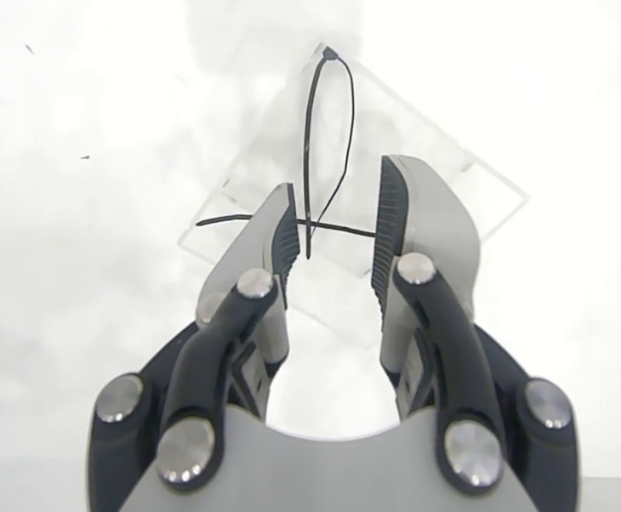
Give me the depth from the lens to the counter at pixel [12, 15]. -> 139 millimeters
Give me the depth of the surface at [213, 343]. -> 79 millimeters
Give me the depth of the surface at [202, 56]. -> 144 millimeters
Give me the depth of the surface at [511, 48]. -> 133 millimeters
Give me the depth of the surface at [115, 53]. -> 145 millimeters
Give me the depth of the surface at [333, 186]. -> 175 millimeters
